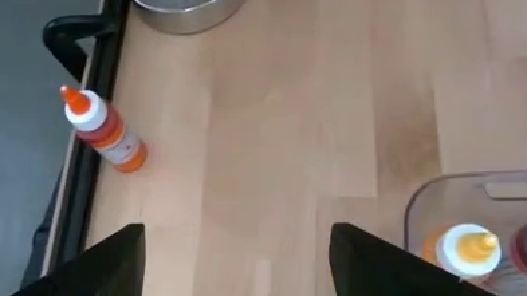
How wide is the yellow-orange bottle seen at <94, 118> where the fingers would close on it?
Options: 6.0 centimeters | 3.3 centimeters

3.3 centimeters

